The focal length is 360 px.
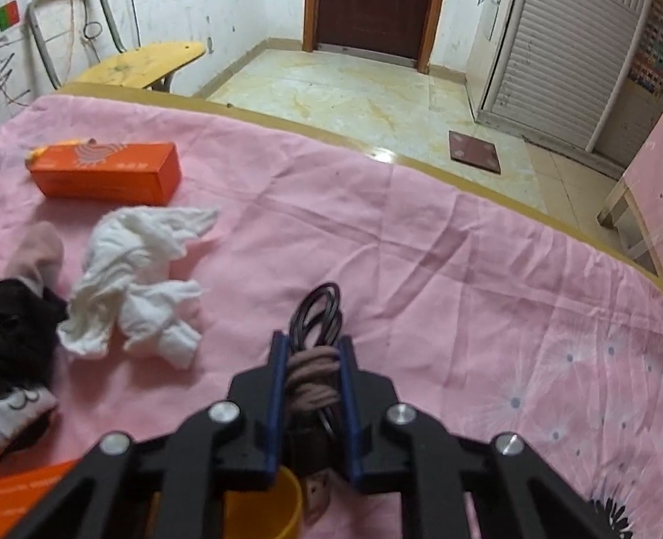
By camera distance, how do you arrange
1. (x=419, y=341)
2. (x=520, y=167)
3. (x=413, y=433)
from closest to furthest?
(x=413, y=433)
(x=419, y=341)
(x=520, y=167)

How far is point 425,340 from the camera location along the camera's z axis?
0.439ft

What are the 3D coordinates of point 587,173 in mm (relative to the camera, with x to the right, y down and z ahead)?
(1546, -557, 1664)

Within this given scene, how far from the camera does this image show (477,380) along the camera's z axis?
125 millimetres

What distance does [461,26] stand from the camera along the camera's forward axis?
183.4 centimetres

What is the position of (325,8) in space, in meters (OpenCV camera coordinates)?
(-0.013, -1.797, 1.977)

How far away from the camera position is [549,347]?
13.5 centimetres

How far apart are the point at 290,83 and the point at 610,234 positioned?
1940 mm

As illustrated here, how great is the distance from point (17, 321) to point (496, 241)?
0.673 feet

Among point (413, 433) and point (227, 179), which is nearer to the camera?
point (413, 433)

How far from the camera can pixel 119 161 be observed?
14.8cm

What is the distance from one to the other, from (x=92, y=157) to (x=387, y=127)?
167.1 cm

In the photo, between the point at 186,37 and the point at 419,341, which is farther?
the point at 186,37

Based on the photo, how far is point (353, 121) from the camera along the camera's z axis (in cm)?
164.0

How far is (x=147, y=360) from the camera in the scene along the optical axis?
11.7cm

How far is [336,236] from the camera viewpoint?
15.9 cm

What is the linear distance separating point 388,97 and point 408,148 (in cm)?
52.6

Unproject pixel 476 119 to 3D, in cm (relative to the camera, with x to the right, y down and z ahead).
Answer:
(83.9, -84.9, 178.2)

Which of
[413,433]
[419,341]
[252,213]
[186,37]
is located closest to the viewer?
[413,433]

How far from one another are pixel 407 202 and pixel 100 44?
4.150 ft

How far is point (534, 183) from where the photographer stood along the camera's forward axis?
4.934 feet

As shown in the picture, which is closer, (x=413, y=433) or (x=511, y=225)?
(x=413, y=433)

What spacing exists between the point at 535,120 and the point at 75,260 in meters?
2.175
